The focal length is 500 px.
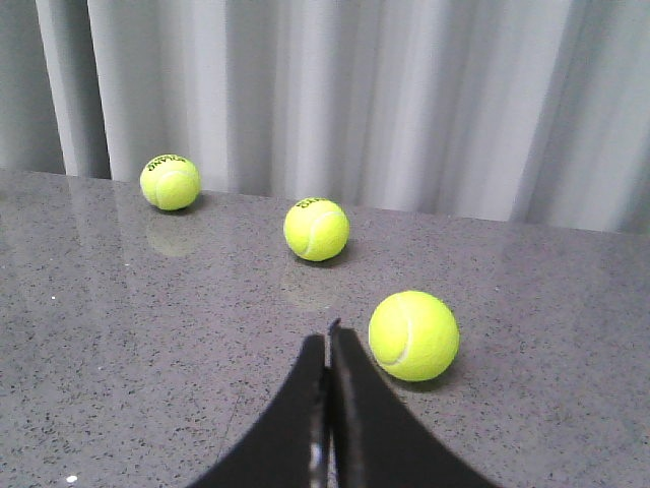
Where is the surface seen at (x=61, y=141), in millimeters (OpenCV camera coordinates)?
(-354, -123, 686)

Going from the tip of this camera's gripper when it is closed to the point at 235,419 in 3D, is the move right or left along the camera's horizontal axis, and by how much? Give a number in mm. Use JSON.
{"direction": "left", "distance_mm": 62}

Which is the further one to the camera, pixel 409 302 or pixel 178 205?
pixel 178 205

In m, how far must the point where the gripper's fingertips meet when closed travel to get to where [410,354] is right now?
0.250

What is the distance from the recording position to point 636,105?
60.9 centimetres

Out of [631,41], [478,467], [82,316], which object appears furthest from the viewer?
[631,41]

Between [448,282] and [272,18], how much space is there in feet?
1.245

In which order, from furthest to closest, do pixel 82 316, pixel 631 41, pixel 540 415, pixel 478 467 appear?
pixel 631 41
pixel 82 316
pixel 540 415
pixel 478 467

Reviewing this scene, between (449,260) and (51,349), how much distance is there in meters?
0.390

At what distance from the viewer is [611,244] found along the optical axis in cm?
61.4

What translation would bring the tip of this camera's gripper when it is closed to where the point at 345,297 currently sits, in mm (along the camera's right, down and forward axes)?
(20, 30, 359)

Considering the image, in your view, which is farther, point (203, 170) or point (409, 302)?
point (203, 170)

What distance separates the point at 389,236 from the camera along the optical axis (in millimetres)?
594

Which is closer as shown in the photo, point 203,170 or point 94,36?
point 94,36

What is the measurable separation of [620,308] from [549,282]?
0.218 feet

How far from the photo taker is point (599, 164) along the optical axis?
25.67 inches

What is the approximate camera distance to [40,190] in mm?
641

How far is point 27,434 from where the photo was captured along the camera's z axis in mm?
321

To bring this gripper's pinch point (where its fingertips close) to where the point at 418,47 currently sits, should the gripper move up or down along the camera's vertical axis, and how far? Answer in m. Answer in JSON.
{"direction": "up", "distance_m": 0.250}

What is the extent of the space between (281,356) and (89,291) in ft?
0.638

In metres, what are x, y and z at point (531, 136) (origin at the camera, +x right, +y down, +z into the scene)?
(0.262, -0.119, 0.627)

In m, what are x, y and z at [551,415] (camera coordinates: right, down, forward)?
(0.166, 0.132, 0.363)

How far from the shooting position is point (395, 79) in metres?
0.623

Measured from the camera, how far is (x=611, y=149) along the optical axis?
64.0 cm

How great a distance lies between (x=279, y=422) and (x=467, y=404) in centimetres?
32.6

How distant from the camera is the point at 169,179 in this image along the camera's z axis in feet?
1.892

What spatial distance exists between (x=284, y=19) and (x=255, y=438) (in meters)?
0.612
